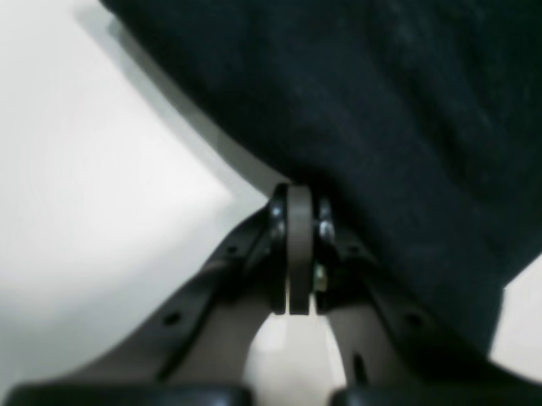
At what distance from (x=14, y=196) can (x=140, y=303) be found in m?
0.063

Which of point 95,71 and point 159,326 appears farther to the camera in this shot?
point 95,71

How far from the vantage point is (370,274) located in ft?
0.247

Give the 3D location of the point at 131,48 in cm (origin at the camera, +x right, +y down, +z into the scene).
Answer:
(-5.5, -6.1, 12.7)

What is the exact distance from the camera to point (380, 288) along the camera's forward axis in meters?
0.071

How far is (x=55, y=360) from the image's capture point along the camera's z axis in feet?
0.407

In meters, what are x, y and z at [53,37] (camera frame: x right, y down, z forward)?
(-0.084, -0.064, 0.126)

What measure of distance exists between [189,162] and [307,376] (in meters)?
0.101

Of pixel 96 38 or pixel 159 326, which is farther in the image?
pixel 96 38

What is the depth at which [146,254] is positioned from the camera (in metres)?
0.125

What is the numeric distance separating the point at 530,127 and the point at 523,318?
0.095m

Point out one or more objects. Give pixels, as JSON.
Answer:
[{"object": "dark cloth", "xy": [408, 113]}]

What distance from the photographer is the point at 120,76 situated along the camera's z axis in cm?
12.6

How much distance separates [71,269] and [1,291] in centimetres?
2.7

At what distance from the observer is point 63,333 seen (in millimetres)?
124

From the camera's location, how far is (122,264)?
0.409 feet

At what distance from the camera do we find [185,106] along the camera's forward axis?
4.99 inches
